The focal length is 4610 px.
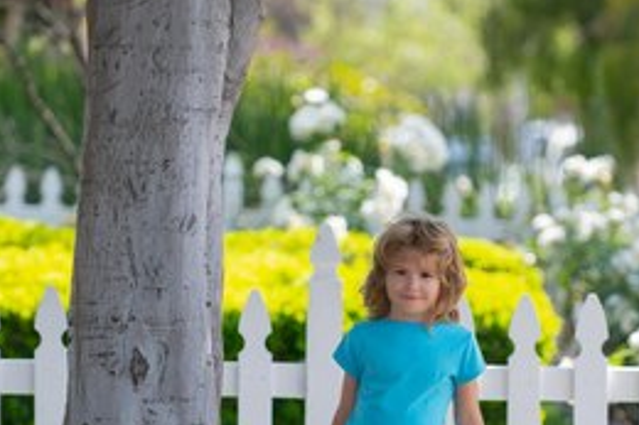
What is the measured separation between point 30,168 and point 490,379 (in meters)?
19.6

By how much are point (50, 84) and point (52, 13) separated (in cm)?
563

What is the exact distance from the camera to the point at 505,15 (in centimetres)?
4892

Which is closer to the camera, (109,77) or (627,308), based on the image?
(109,77)

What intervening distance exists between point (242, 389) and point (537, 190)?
1720 centimetres

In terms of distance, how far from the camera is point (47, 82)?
34.0 metres

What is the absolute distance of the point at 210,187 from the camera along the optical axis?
10252mm

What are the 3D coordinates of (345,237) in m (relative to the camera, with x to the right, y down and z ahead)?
(0.12, 0.11, 21.36)

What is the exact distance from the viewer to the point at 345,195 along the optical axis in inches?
1049

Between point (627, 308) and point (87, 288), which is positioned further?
point (627, 308)

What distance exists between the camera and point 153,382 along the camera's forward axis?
10.1 m

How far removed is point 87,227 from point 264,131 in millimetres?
21227

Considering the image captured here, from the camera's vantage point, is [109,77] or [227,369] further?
[227,369]

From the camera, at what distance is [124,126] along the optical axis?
10.1 meters

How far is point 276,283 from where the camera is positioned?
66.8ft

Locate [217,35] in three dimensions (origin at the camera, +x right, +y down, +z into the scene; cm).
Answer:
(-23, -39, 1019)

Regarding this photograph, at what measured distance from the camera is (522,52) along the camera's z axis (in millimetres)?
48973

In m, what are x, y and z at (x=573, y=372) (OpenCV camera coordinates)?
(0.69, 0.43, 12.53)

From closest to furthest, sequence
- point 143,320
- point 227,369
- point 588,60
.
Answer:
1. point 143,320
2. point 227,369
3. point 588,60

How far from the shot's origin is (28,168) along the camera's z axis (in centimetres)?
3190

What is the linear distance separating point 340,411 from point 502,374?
1716mm

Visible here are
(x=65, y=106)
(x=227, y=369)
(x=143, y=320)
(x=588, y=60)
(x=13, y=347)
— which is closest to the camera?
(x=143, y=320)

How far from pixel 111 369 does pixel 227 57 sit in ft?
2.62
